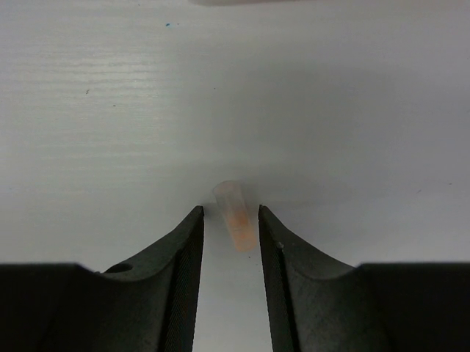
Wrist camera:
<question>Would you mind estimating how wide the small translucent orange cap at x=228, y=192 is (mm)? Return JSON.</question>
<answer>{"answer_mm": 13}</answer>
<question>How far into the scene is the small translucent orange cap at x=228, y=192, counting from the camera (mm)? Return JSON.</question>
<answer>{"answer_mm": 145}</answer>
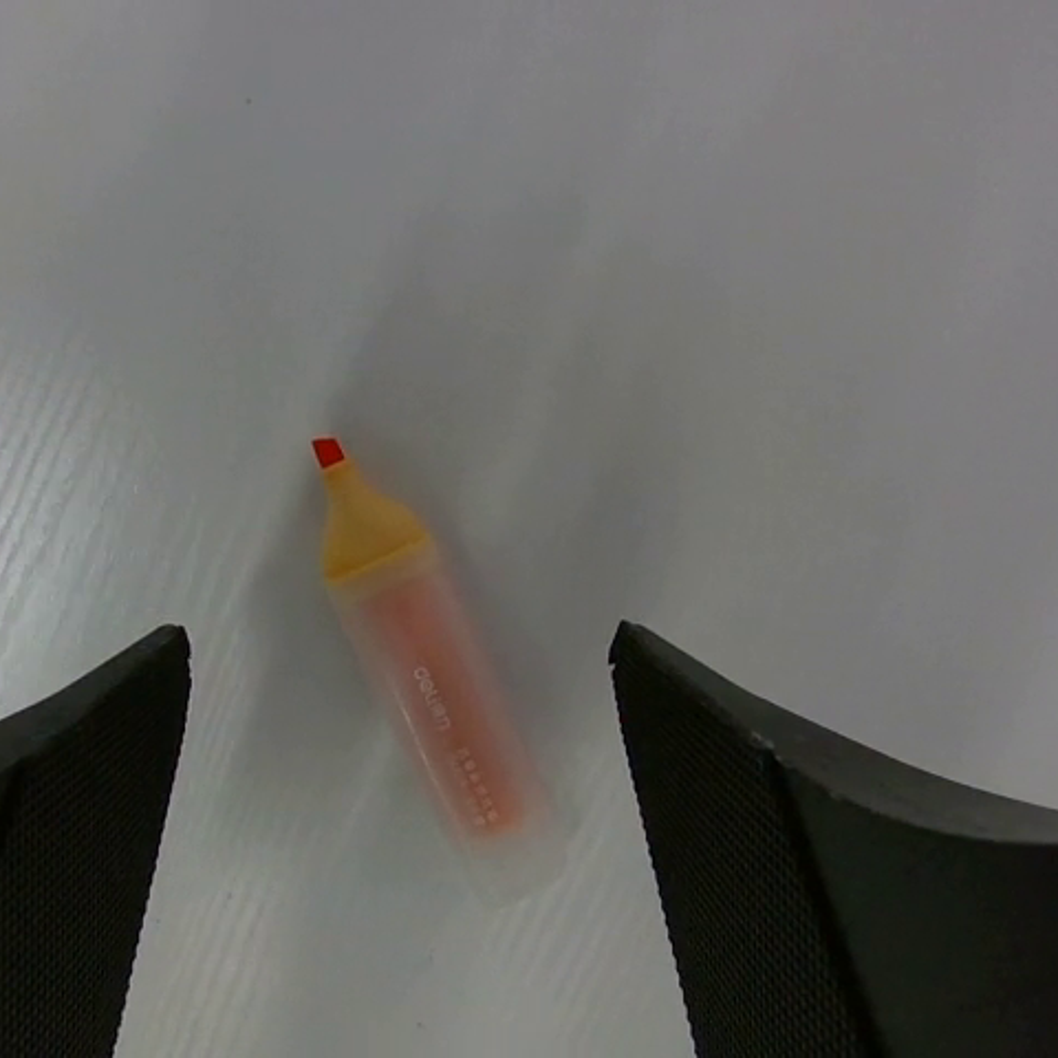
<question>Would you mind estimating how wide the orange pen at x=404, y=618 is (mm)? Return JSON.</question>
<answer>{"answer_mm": 22}</answer>
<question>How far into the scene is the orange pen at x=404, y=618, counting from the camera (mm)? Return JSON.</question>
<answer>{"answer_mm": 179}</answer>
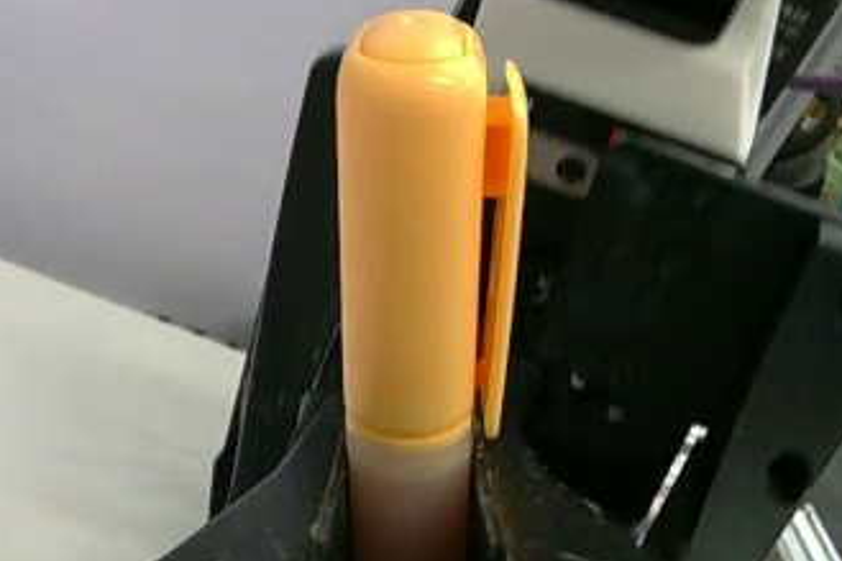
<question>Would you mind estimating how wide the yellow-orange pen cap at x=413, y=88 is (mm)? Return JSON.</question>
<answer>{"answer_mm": 13}</answer>
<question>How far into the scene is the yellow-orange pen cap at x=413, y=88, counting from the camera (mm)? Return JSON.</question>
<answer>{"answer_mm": 88}</answer>
